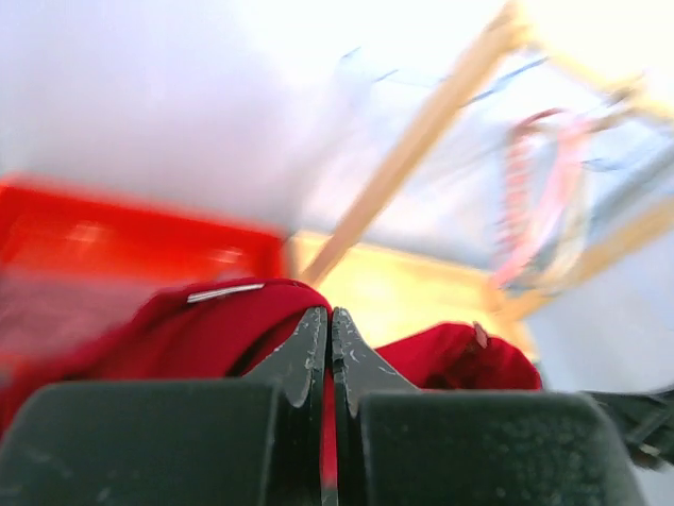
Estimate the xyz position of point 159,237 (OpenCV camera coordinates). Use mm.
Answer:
(-313, -27, 731)

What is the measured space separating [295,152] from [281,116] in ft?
0.258

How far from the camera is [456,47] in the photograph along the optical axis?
24.34 inches

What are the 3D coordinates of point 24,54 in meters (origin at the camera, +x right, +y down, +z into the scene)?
(-0.408, -0.260, 0.540)

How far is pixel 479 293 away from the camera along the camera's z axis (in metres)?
1.045

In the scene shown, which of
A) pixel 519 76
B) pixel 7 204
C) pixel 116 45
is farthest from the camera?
pixel 519 76

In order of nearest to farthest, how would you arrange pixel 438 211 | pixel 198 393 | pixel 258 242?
pixel 198 393, pixel 258 242, pixel 438 211

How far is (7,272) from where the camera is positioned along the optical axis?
57.2 cm

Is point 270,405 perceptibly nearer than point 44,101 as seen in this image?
Yes

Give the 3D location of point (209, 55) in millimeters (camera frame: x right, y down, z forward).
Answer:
(-177, -274, 575)

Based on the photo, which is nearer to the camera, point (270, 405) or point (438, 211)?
point (270, 405)

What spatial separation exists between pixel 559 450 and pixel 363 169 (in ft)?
2.557

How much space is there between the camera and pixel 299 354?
0.092 meters

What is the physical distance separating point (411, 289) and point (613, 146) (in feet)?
1.662

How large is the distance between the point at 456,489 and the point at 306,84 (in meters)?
0.663

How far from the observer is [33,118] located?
0.611 meters

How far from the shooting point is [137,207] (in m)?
0.683

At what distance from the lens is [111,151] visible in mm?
675

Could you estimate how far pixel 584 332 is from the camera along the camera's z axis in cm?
94.5

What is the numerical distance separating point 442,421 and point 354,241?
0.620m

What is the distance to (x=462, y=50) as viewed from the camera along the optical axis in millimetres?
624

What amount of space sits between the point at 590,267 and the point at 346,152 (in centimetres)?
53.5
